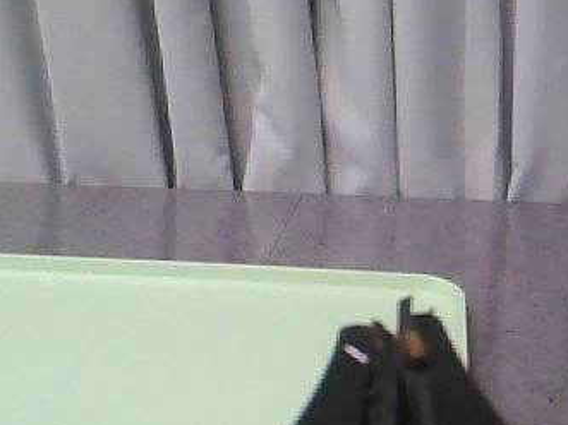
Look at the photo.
Does the light-green tray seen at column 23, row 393 lie closer than 93 cm to the tips of the claw?
(A) No
(B) Yes
=> (B) Yes
